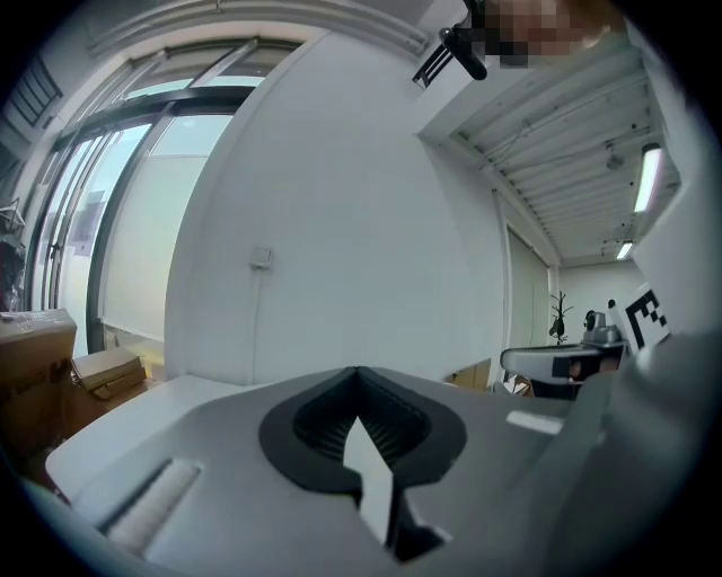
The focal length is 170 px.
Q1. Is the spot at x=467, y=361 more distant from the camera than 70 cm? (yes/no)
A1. Yes

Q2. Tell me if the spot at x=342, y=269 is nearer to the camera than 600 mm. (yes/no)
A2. No

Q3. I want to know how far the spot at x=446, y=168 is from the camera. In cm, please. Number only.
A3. 111.6

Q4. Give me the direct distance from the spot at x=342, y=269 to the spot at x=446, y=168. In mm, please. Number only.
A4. 1228

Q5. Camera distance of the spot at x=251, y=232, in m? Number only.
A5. 0.603

